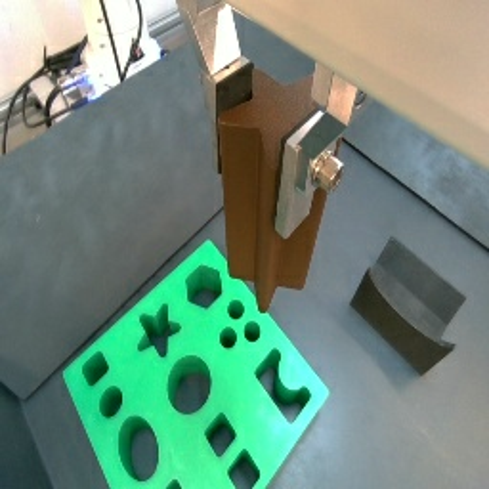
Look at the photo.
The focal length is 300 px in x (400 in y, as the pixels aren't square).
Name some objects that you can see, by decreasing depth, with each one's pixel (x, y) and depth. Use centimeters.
1. black curved block: [400, 297], 46.2 cm
2. green shape sorting board: [195, 386], 39.6 cm

